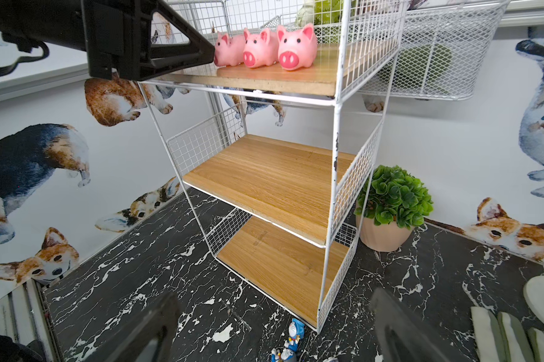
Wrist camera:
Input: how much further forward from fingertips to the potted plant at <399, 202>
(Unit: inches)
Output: 10.5 in.
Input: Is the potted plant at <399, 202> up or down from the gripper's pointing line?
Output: Move down.
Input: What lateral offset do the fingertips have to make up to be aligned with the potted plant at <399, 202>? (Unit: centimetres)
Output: Roughly 22.6 cm right.
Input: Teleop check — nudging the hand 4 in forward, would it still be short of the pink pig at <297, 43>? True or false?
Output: true
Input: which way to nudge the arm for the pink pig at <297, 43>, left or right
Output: The answer is right.
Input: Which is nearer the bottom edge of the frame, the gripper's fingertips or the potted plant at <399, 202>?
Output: The gripper's fingertips are nearer the bottom of the frame than the potted plant at <399, 202>.
